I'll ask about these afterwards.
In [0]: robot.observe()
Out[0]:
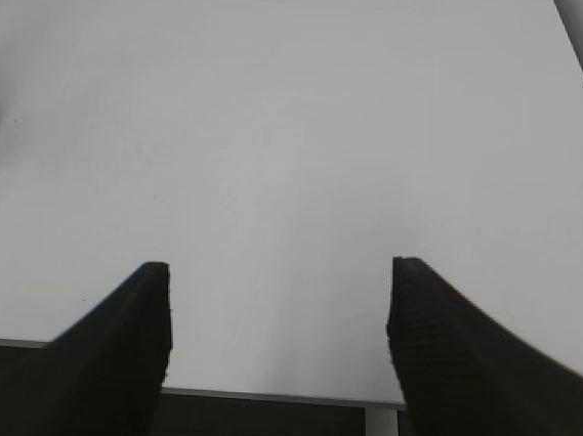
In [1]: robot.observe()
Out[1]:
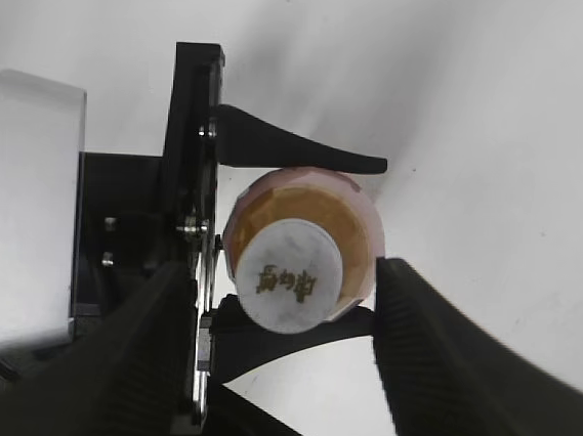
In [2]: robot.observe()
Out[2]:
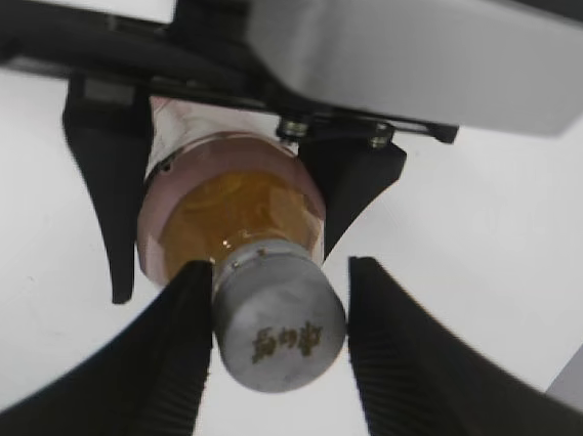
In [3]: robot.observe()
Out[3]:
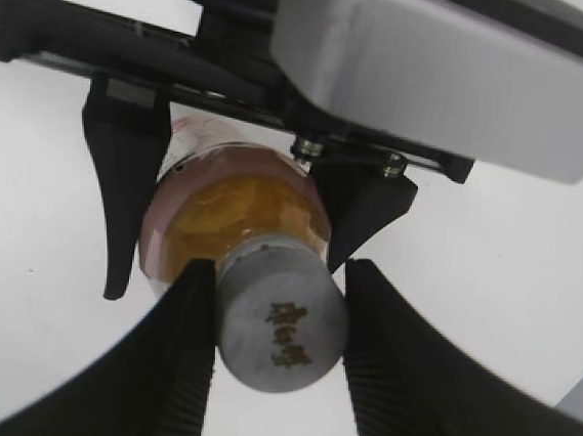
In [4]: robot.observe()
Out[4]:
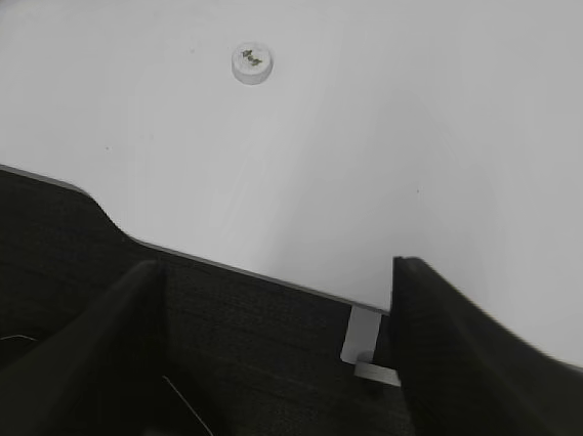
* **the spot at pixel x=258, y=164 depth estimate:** 14.1 inches
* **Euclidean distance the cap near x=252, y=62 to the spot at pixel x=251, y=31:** 1.4 inches
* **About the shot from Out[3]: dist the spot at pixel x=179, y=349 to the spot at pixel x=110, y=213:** 2.9 inches
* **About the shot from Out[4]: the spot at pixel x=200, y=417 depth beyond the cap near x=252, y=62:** 27.7 inches
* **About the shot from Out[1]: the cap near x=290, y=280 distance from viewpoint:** 5.3 inches
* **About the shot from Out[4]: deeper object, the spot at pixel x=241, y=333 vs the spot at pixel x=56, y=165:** the spot at pixel x=241, y=333
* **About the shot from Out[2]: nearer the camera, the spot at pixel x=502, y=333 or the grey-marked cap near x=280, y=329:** the grey-marked cap near x=280, y=329
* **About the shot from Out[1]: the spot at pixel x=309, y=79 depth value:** 13.6 inches
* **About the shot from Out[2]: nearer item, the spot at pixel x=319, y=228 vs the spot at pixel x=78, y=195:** the spot at pixel x=319, y=228
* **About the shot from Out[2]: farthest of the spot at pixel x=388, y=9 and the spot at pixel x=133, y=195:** the spot at pixel x=133, y=195
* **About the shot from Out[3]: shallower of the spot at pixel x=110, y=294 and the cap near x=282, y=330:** the cap near x=282, y=330
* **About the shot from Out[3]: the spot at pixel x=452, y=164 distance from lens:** 7.1 inches
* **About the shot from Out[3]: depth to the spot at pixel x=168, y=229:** 5.6 inches
